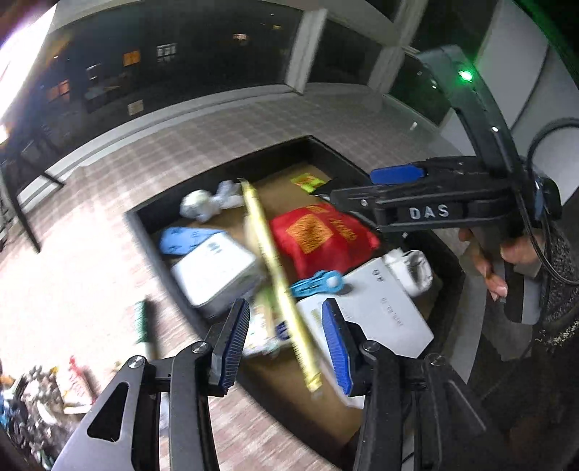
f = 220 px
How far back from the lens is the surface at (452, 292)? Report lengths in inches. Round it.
10 in

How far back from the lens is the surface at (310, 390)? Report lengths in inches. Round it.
8 in

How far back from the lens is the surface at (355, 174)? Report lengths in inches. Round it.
13 in

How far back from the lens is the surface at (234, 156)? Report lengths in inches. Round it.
14 in

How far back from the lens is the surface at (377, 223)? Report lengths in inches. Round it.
5 in

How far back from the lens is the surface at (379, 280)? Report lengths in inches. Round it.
9 in

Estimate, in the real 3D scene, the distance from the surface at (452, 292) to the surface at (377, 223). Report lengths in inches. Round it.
10 in

